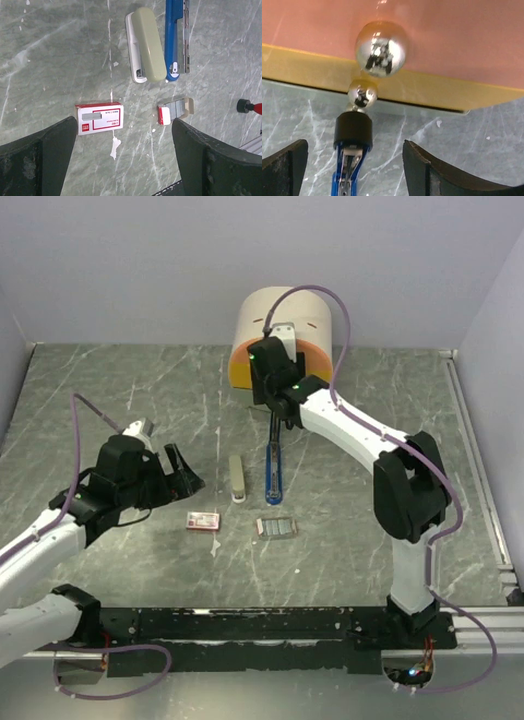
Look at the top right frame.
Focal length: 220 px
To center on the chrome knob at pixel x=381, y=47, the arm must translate right.
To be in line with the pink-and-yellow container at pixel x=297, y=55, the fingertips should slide 3.4 cm left.
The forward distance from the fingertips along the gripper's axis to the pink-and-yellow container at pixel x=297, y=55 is 3.2 cm.
